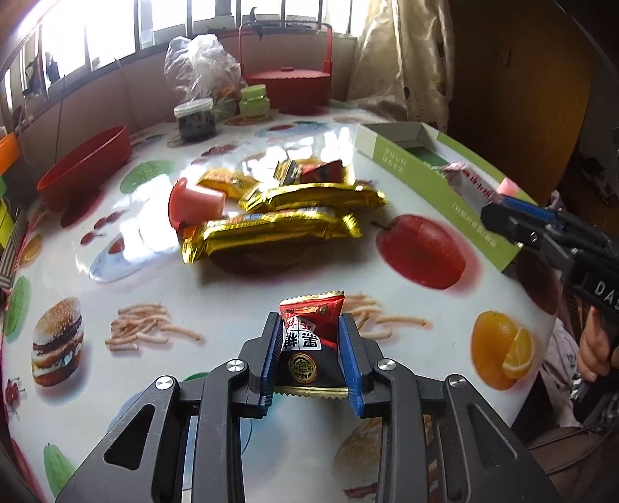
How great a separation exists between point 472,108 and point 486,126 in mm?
90

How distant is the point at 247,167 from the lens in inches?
10.11

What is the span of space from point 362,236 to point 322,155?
0.146m

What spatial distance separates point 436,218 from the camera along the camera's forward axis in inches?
8.32

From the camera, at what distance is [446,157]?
11.98 inches

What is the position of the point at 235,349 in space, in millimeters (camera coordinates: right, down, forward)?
(-43, 53, 129)

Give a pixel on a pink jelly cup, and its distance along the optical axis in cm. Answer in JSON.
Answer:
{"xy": [197, 201], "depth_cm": 17.3}

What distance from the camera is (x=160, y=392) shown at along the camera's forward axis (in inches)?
2.33

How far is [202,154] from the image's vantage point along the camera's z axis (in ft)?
0.939

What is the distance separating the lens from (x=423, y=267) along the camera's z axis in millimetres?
172

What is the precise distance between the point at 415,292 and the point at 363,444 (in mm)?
108

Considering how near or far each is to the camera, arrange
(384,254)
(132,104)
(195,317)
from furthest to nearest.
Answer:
1. (132,104)
2. (384,254)
3. (195,317)

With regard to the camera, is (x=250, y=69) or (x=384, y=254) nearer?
(x=384, y=254)

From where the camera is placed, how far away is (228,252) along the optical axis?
17.5 centimetres

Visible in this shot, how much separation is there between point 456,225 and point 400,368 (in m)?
0.189

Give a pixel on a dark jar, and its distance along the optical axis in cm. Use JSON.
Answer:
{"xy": [195, 120], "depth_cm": 30.9}

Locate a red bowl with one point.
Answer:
(85, 163)

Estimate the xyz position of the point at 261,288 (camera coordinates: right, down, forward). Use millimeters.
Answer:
(-31, 19, 156)

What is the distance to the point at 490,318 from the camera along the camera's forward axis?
0.463 ft

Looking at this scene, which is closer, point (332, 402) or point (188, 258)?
point (332, 402)

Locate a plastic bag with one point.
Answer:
(201,66)

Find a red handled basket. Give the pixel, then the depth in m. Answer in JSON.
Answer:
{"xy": [286, 83], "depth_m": 0.393}
